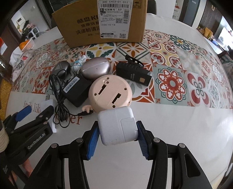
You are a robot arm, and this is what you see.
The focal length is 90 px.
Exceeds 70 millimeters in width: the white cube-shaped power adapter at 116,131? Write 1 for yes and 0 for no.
0
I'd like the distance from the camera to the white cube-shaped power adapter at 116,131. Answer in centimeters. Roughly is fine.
10 centimeters
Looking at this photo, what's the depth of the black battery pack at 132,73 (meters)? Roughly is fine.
0.16 meters
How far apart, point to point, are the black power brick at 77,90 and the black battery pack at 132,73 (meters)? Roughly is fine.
0.11 meters
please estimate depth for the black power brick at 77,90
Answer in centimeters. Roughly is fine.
15 centimeters
